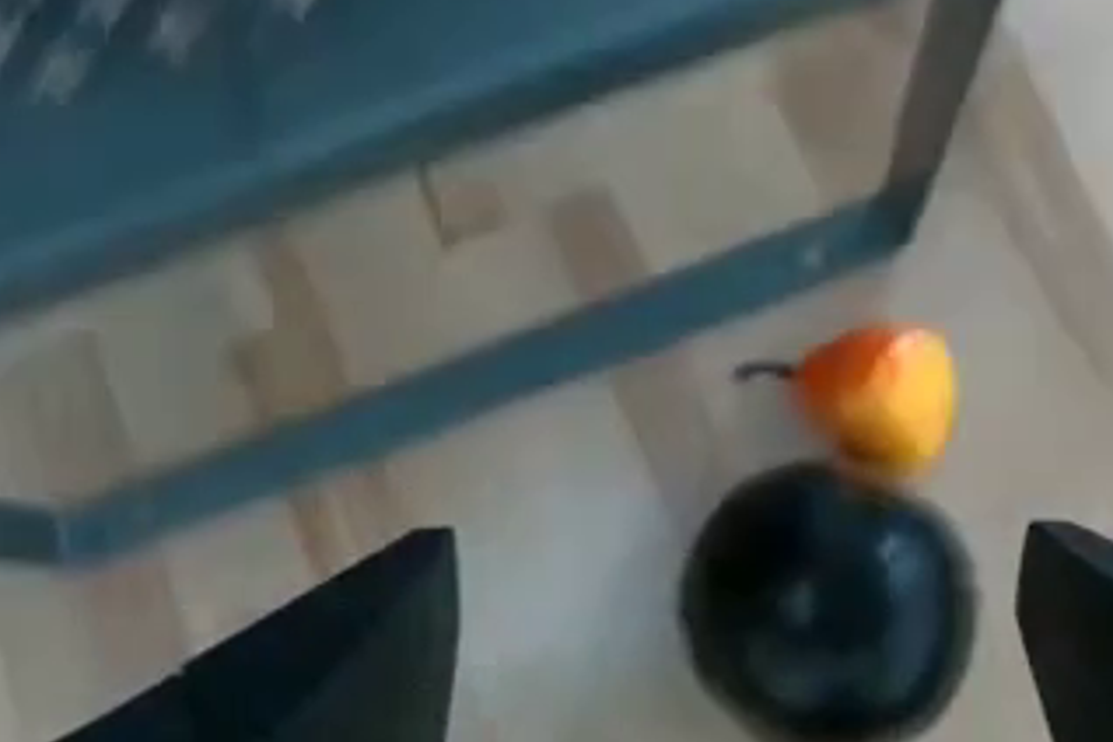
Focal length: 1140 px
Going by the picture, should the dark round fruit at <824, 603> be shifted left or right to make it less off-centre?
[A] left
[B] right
A
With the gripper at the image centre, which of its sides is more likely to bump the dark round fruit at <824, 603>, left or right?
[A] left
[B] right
B
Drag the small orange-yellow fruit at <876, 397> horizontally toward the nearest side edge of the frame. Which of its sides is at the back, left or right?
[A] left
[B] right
A
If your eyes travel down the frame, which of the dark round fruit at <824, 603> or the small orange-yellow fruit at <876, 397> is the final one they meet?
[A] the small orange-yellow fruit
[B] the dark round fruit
B
